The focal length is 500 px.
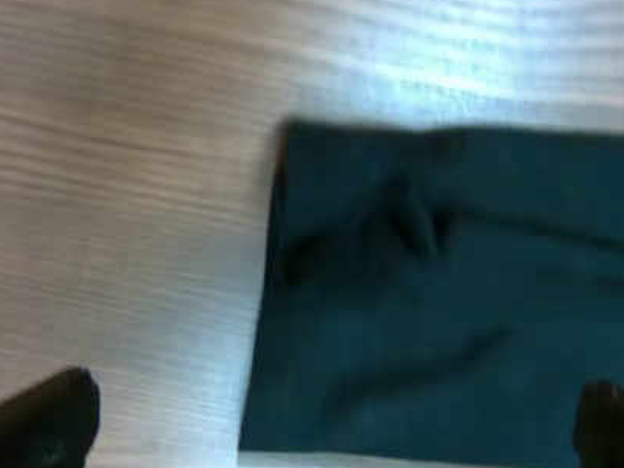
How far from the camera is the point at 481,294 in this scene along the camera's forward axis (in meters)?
0.233

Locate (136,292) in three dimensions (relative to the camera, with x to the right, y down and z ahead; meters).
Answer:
(-0.079, 0.027, 0.234)

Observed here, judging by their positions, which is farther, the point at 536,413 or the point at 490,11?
the point at 536,413

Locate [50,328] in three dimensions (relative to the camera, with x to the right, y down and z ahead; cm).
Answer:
(-12.0, 4.3, 23.9)

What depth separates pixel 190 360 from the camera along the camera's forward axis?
0.245 metres

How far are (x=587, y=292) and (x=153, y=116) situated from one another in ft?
0.703

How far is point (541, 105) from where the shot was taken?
21.2 centimetres

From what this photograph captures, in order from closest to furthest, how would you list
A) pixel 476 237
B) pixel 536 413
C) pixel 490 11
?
pixel 490 11
pixel 476 237
pixel 536 413

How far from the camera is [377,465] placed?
0.872 feet

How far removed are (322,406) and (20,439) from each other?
18.7 cm

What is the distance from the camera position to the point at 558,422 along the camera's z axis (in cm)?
25.6

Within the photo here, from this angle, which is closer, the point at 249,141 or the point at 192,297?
the point at 249,141

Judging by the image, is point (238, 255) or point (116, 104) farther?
point (238, 255)

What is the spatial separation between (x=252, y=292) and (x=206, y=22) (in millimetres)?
118

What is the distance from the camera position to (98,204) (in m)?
0.222

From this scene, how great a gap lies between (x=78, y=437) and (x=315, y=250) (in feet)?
0.473

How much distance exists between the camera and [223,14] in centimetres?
20.0

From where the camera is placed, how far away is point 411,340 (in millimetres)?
240

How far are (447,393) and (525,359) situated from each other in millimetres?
42

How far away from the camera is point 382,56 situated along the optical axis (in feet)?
0.673

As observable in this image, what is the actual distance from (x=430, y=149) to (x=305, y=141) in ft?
0.179

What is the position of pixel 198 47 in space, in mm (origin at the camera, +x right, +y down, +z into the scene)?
(-46, -76, 203)

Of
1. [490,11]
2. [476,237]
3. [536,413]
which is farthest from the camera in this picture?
[536,413]
